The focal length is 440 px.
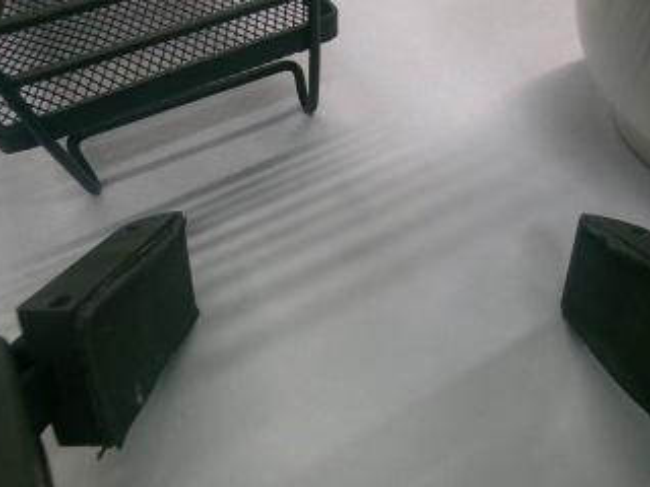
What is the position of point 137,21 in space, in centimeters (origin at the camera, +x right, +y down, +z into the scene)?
(-6.5, -7.7, 15.5)

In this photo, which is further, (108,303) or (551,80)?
(551,80)

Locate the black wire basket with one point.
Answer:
(124, 61)

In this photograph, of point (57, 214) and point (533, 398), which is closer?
point (533, 398)

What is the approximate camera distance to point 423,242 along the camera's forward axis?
109 millimetres

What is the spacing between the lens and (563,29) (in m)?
0.153

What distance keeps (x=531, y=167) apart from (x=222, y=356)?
0.095 meters

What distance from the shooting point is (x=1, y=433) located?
0.050m

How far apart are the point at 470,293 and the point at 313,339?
0.124 ft

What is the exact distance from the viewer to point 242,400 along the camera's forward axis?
0.092m

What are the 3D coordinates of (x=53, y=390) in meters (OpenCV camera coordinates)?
(-0.038, 0.021, 0.064)

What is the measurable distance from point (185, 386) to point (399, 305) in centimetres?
4.9

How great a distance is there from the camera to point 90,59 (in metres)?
0.087

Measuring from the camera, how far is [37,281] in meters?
0.108

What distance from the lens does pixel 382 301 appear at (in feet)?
0.334

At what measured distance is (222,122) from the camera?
0.437ft

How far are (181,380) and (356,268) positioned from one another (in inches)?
1.80

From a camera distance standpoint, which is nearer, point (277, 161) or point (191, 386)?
point (191, 386)
